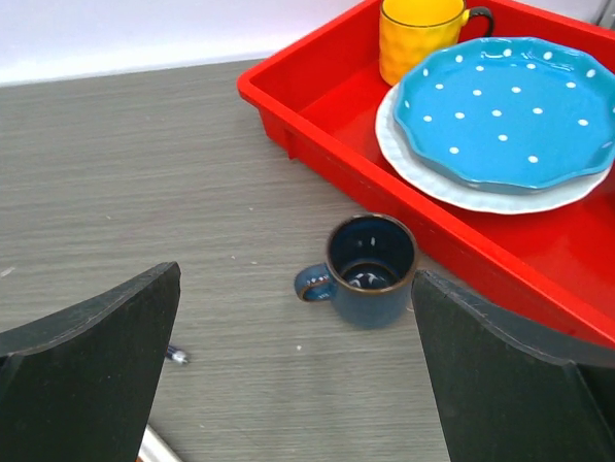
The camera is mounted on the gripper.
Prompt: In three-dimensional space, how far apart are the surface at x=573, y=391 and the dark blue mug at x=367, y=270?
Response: about 276 mm

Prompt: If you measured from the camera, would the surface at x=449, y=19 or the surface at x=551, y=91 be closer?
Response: the surface at x=551, y=91

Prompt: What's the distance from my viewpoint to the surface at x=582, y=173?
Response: about 312 mm

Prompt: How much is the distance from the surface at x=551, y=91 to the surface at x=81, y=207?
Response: about 491 mm

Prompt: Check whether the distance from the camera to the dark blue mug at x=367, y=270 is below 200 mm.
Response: nope

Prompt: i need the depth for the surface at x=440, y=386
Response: about 120 mm

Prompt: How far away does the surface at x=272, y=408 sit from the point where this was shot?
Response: about 299 mm

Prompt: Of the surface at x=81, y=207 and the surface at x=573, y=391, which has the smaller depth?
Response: the surface at x=573, y=391

